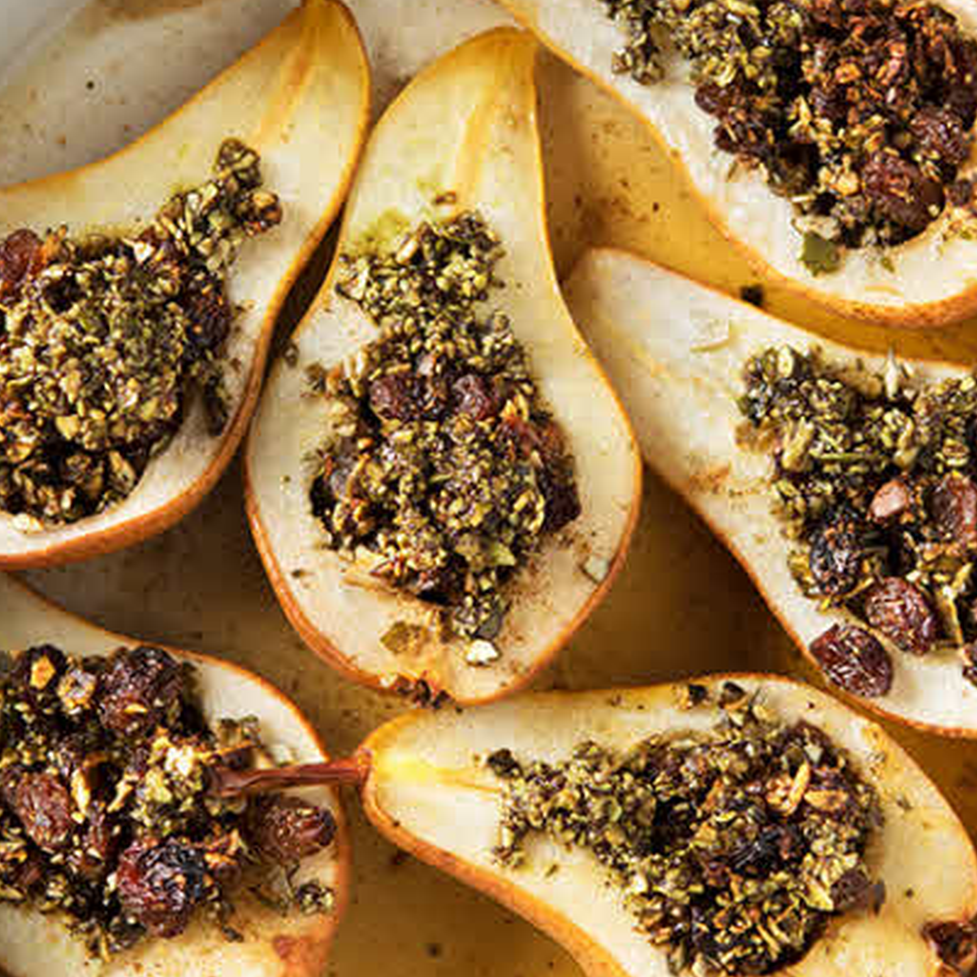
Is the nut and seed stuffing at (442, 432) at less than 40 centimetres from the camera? No
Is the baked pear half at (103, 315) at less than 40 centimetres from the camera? No
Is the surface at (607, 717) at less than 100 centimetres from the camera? Yes
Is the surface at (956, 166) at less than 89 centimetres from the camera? Yes
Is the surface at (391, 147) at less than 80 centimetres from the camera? Yes
